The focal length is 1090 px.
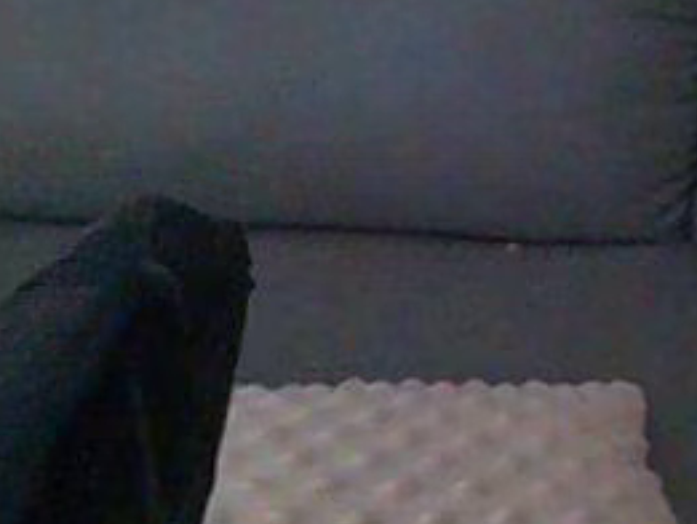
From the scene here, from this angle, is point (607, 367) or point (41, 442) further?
point (607, 367)

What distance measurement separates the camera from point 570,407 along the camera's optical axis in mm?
474

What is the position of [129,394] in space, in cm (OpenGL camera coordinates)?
(-1.4, -0.9, -7.6)

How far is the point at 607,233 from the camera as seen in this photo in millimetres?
669

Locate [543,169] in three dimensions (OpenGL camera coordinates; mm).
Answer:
(121, 57, -660)

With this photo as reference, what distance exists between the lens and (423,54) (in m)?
0.650

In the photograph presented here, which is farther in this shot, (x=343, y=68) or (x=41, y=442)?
(x=343, y=68)

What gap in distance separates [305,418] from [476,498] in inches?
3.28

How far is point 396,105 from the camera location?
0.659m

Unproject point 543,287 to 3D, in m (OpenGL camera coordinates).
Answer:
(0.117, -0.015, -0.640)

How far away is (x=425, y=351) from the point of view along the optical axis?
0.602 m

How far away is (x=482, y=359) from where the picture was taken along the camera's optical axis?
23.35 inches

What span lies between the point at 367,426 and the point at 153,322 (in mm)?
389

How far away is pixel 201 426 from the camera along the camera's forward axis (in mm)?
92

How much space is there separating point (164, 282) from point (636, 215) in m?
0.613

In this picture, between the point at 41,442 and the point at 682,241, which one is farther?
the point at 682,241

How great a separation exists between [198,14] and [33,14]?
0.353 ft

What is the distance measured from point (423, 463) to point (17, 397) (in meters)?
0.386

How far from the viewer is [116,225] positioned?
0.294ft

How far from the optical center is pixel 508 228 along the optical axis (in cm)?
67.4
